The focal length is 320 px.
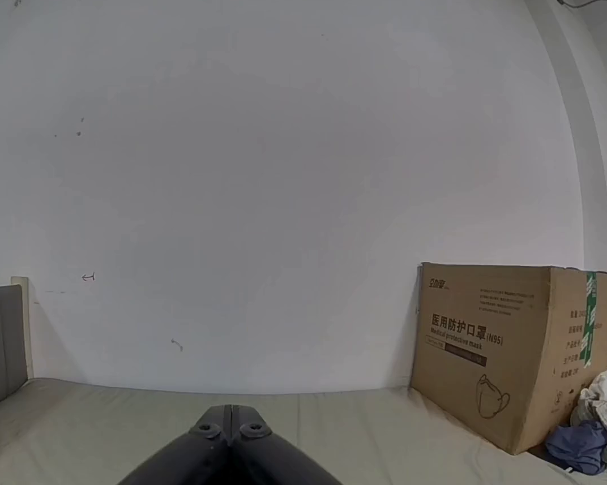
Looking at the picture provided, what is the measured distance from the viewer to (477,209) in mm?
1360

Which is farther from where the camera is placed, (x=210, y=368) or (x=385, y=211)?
(x=385, y=211)

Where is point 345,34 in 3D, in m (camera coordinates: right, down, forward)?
(0.232, -0.923, 1.260)

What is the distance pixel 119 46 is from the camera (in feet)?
3.33

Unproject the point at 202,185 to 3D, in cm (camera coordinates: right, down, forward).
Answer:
(-34.5, -20.2, 106.9)

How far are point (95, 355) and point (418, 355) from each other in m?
1.24

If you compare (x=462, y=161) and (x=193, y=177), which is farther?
(x=462, y=161)

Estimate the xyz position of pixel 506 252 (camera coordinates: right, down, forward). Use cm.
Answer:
(100.2, 2.8, 140.2)

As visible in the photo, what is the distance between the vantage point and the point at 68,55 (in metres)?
0.95

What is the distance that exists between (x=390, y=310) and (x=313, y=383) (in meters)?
0.41

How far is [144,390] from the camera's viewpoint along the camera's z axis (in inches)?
37.05

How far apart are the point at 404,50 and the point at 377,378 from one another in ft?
4.75

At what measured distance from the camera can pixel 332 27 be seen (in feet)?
4.09

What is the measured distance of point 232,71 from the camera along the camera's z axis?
1.12 m

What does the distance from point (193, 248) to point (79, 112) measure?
717 millimetres

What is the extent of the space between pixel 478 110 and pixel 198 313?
5.229 feet

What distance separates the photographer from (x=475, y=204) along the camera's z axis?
53.51 inches

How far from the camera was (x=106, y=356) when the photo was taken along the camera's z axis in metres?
0.94

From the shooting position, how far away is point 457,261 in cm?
131.7

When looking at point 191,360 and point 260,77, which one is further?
point 260,77

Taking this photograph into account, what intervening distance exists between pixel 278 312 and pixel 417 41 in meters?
1.43
